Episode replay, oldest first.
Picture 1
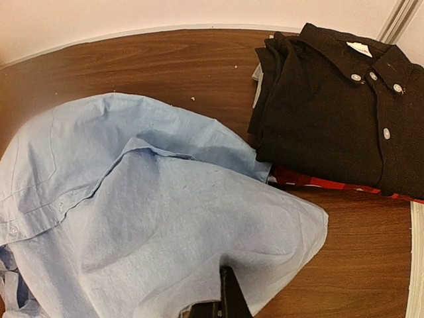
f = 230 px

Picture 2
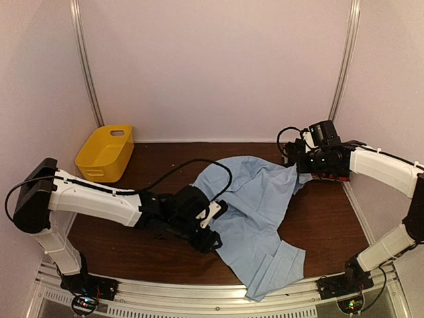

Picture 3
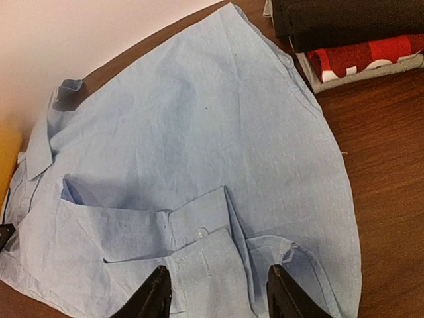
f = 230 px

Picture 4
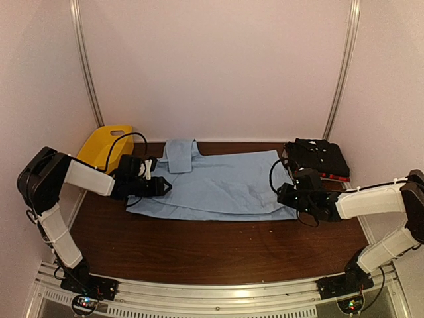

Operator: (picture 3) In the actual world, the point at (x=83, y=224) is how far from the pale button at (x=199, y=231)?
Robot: 4.2 in
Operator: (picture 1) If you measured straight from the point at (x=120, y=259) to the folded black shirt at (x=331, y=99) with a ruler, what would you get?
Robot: They're about 9.8 in apart.
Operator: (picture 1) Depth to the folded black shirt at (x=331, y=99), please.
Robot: I'd say 8.4 in.
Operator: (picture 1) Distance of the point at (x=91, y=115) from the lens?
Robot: Estimated at 10.0 in.
